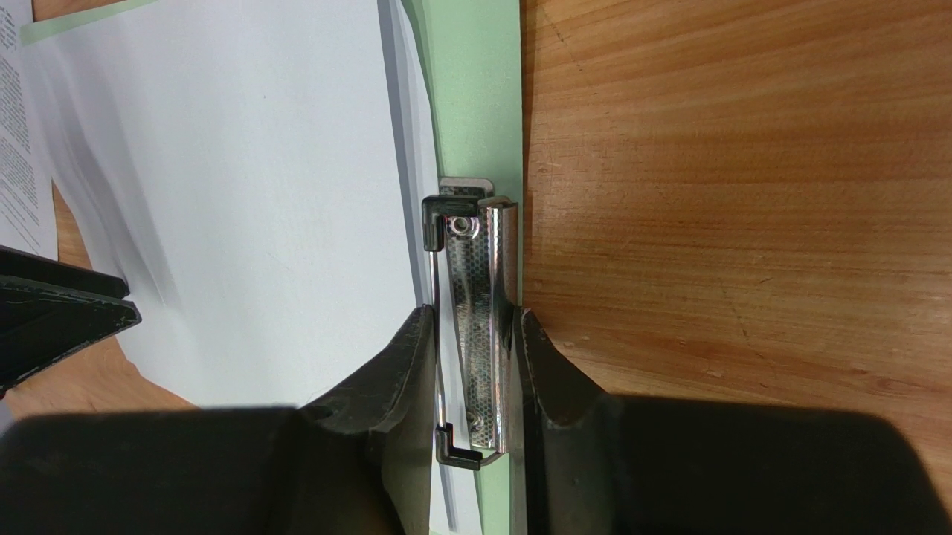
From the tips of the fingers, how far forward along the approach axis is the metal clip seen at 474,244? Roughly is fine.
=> About 1 centimetre
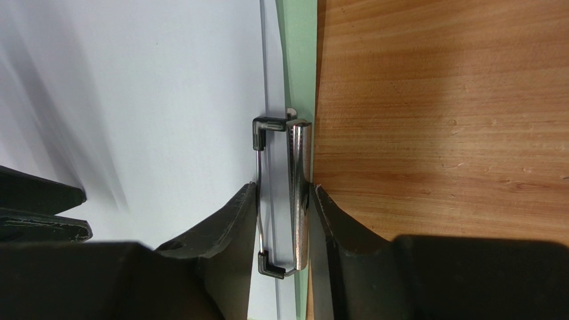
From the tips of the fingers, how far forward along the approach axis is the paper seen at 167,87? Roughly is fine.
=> About 5 centimetres
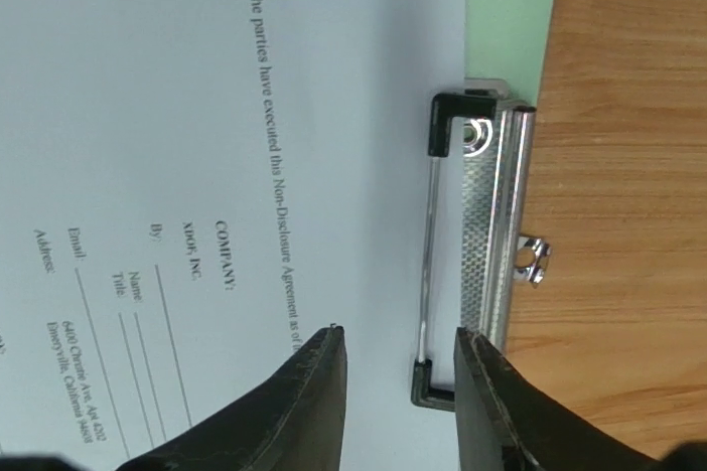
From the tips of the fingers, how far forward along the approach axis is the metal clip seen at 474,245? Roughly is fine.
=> About 4 centimetres
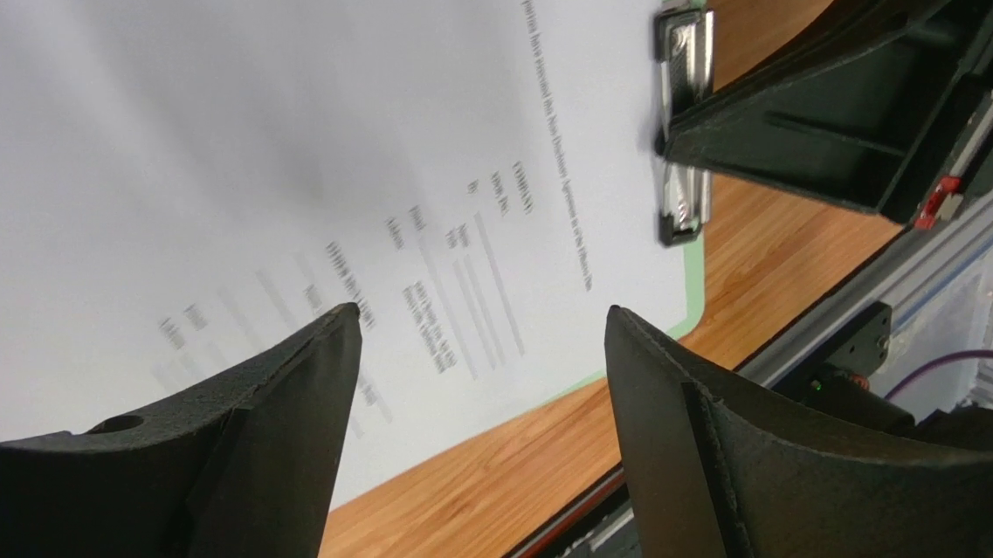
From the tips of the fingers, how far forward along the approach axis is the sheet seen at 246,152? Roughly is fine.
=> About 6 centimetres
